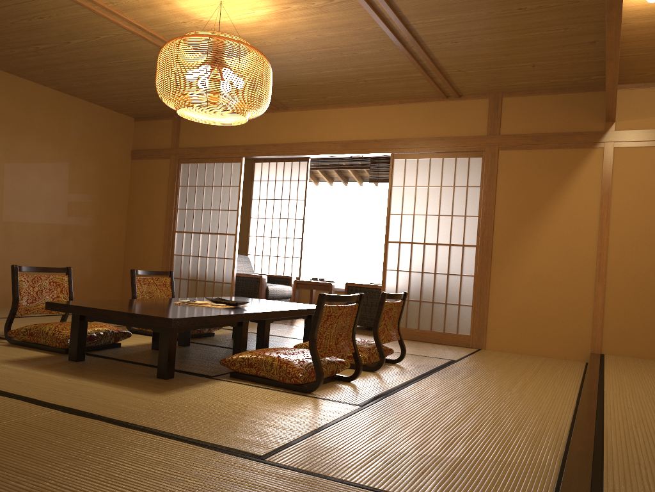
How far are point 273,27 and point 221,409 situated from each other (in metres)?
3.05

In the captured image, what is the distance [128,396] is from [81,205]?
489 centimetres

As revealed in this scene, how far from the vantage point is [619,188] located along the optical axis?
5044 millimetres

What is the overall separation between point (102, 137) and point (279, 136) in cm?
236

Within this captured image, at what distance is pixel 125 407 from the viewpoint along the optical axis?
2.52 metres

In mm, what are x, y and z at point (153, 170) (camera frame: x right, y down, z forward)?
(-2295, -1139, 7468)

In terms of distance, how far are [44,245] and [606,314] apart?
597cm

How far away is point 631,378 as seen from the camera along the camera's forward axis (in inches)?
149

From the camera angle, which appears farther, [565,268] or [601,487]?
[565,268]

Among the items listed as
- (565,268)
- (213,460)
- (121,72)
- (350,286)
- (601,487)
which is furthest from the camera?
(350,286)

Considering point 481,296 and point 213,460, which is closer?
point 213,460

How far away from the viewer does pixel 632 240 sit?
16.3 feet

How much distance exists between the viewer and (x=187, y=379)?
3194 mm

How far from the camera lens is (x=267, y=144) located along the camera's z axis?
668 centimetres

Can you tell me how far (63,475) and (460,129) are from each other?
193 inches

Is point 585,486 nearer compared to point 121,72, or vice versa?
point 585,486

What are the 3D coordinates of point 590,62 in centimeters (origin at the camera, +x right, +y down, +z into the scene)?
(214, -158, 462)

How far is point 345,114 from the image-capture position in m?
6.27

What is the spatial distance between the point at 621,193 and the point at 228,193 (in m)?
7.12

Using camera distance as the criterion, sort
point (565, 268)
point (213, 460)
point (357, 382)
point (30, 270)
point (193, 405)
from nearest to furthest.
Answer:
1. point (213, 460)
2. point (193, 405)
3. point (357, 382)
4. point (30, 270)
5. point (565, 268)

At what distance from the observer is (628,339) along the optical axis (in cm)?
496

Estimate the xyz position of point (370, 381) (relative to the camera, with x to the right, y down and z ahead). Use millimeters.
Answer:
(264, 769, 3520)

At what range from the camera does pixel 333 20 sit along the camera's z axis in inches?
165
